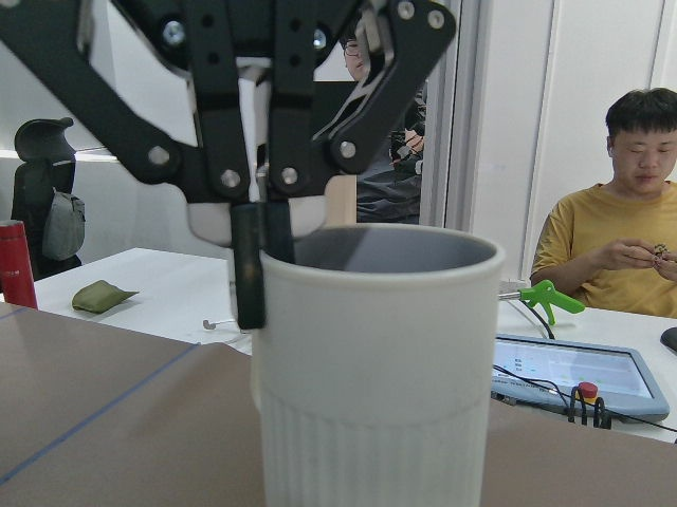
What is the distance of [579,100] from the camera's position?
7.138ft

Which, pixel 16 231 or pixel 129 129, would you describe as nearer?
pixel 129 129

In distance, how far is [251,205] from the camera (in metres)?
0.145

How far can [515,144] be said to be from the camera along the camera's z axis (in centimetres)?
230.4

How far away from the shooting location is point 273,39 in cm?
13.4

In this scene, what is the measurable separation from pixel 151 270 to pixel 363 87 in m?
1.453

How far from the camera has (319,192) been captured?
0.155 metres

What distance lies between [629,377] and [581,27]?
5.871ft

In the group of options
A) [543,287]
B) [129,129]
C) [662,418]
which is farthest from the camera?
[543,287]

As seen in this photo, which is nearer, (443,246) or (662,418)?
(443,246)

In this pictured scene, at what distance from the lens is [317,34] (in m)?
0.141

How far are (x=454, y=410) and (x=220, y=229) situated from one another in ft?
0.280

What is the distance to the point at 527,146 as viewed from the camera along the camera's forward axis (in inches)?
90.16

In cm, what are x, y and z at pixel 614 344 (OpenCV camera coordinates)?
(58.7, 19.9, 104.5)

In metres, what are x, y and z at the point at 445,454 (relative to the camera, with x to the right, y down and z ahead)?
(0.031, 0.059, 0.142)

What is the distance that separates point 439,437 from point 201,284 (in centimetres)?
130.2

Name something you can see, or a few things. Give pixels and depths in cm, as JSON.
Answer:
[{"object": "cup", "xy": [376, 360], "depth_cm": 12.9}]

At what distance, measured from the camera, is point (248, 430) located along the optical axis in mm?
600
